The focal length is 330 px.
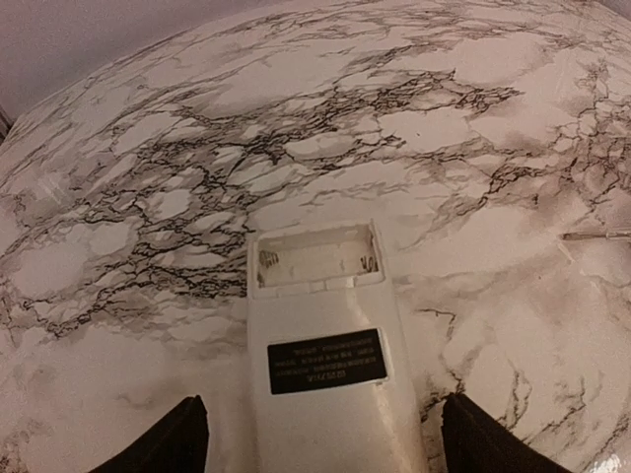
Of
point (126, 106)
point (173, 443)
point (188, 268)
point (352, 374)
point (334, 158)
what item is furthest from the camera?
point (126, 106)

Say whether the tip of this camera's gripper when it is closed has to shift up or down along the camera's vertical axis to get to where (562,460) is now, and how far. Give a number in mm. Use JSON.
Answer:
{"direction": "down", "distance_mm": 28}

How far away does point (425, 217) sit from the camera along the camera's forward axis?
5.94 inches

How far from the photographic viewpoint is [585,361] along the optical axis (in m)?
0.103

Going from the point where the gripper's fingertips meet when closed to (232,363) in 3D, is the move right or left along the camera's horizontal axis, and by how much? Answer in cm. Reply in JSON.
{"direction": "left", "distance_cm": 3.6}

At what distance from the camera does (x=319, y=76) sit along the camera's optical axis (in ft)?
0.764

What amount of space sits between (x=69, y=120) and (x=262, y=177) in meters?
0.276

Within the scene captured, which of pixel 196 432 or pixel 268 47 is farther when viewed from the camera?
pixel 268 47

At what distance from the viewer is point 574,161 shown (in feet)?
0.531

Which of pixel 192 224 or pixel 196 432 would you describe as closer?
pixel 196 432

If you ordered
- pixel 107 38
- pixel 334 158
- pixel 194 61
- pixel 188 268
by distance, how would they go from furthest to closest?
pixel 107 38 > pixel 194 61 > pixel 334 158 > pixel 188 268

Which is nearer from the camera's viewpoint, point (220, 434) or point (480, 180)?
point (220, 434)

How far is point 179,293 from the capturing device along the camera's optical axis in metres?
0.143

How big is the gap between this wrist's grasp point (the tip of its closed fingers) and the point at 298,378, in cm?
1.5

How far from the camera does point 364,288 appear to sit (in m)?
0.117

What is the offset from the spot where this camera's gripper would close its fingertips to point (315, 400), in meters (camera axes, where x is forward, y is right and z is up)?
(0.002, -0.003, 0.005)

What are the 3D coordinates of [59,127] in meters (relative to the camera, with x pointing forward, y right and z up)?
(0.269, -0.284, 0.126)

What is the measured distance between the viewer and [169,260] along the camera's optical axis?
154mm

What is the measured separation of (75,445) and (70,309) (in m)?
0.073

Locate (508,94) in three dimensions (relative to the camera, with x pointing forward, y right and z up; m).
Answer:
(0.203, 0.138, 0.110)

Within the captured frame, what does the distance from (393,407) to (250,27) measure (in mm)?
393

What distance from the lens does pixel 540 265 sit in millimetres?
129

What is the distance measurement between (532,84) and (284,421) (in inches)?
11.19

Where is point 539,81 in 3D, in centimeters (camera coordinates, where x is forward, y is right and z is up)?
(21.4, 18.1, 13.5)

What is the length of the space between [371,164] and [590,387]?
15.2 centimetres

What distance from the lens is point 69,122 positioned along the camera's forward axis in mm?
270

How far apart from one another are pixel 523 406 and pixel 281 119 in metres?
0.203
